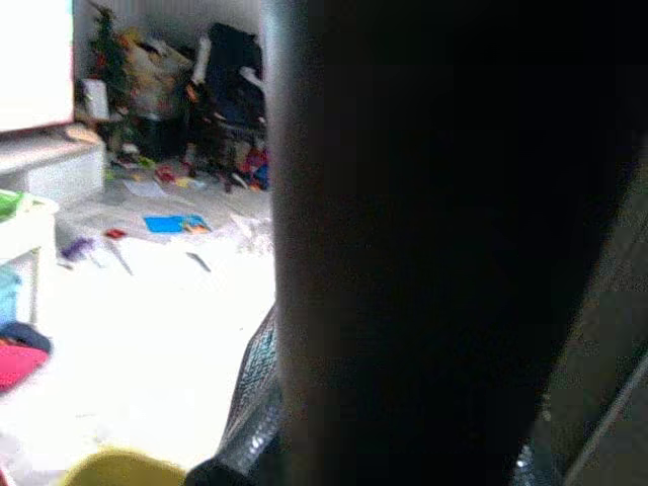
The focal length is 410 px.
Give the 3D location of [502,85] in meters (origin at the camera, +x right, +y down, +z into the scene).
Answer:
(0.029, -0.024, 0.066)

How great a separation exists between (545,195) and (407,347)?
0.035 metres

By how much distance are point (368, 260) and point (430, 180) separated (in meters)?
0.017

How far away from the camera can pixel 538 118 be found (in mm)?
66

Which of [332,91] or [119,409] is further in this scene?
[119,409]

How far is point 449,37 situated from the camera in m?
0.066

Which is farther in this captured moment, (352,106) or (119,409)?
(119,409)

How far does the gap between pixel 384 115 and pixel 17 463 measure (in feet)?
3.769

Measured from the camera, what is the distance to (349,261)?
74mm

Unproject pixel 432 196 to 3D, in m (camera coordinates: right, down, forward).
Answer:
(0.018, -0.007, 0.069)

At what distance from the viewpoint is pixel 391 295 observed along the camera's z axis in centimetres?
7.3

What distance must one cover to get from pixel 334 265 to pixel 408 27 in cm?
4.1

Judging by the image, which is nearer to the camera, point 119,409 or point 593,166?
point 593,166

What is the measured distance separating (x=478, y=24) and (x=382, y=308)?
0.049m

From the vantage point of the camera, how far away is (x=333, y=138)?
71 millimetres

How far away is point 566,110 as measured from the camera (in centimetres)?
6.6

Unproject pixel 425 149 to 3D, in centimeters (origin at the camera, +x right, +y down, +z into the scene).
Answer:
(1.7, -1.5, 6.8)

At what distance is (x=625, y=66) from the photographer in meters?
0.065

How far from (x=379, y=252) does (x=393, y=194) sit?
1.0 cm

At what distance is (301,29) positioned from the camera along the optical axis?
2.76 inches

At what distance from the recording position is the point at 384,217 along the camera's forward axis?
0.071 m
